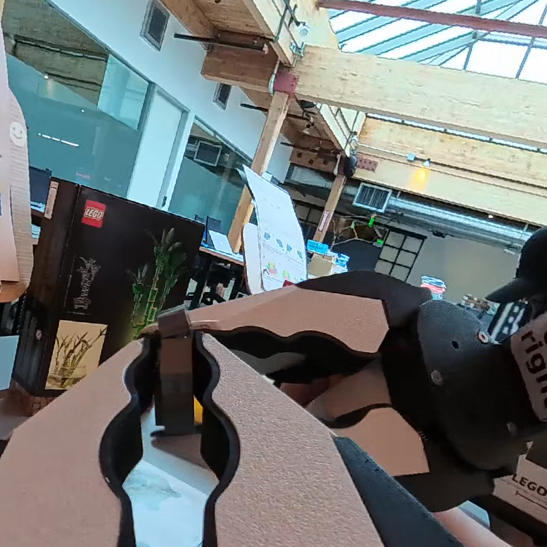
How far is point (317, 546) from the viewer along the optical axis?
0.069m

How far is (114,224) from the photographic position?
1.823 ft

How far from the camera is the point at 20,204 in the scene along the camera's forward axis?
550 mm

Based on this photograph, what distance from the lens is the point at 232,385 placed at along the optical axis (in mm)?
107

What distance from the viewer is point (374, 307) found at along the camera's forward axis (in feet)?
0.701

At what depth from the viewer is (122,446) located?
0.091 meters

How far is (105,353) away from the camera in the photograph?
0.582 m
